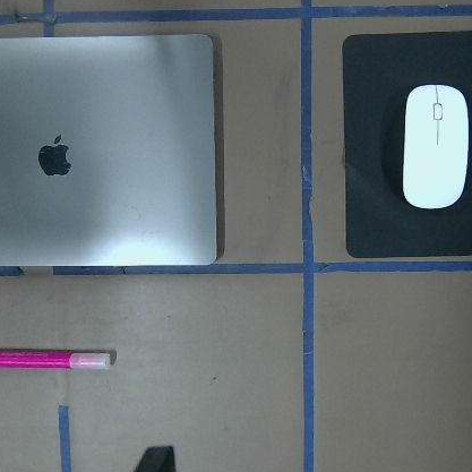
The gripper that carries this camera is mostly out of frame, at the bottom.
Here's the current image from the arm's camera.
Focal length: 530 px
[request] Which direction along each gripper axis, and how far, to get the fingertips on the notebook?
1: 0.165 metres to the right, 0.127 metres up, 0.355 metres forward 2: 0.165 metres to the left, 0.127 metres down, 0.355 metres forward 3: 0.165 metres to the left, 0.127 metres up, 0.355 metres forward 4: 0.165 metres to the right, 0.127 metres down, 0.355 metres forward
[reply] 3: 0.165 metres to the left, 0.127 metres up, 0.355 metres forward
[request] To center the gripper on the mouse, go left or right?
1: left 2: right
[reply] 2: right
[request] how far forward along the tool axis is the mouse relative to the finger tips
1: 0.337 metres 2: 0.719 metres
[reply] 1: 0.337 metres
[request] Please find the distance between the pen and the gripper's fingertips.
1: 0.701 metres 2: 1.118 metres 3: 0.440 metres 4: 1.782 metres
[reply] 3: 0.440 metres
[request] Up or down from the gripper's aim in the wrist cam: how far to the mouse?
1: 0.131 metres down 2: 0.131 metres up
[reply] 2: 0.131 metres up
